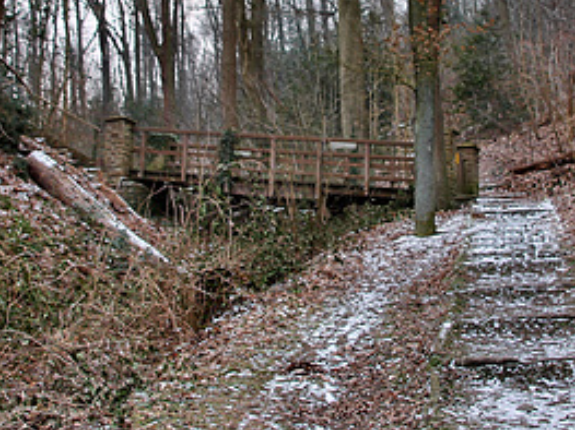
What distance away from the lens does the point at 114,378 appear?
241 inches

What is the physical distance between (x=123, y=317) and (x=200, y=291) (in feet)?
4.54

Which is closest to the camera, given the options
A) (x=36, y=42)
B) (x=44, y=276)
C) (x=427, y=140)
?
(x=44, y=276)

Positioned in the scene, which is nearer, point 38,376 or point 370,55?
point 38,376

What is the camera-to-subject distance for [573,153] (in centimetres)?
1575

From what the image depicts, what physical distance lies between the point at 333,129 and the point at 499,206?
10.7 m

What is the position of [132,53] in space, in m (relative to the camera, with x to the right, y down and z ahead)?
(-6.07, -6.39, 33.46)

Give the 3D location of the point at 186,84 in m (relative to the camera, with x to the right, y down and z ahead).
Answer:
(-4.91, -6.48, 41.86)

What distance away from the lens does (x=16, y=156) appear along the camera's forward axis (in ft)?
41.1

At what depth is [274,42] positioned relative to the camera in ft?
123

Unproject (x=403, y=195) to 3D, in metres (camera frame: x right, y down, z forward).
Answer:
(2.17, -0.38, 15.90)

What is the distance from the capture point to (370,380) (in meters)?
6.29

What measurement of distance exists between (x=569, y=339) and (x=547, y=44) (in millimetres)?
14726

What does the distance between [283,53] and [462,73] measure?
36.7ft

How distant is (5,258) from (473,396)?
4017mm

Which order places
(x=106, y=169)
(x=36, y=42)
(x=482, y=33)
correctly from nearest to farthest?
(x=106, y=169) < (x=482, y=33) < (x=36, y=42)

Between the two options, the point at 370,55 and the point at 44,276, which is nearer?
the point at 44,276

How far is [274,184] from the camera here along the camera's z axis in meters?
15.5

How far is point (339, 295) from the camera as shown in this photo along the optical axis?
9.10 meters

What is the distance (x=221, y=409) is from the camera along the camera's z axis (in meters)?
5.83

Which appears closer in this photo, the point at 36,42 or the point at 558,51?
the point at 558,51

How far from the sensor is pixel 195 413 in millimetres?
5747

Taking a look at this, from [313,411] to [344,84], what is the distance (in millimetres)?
10521
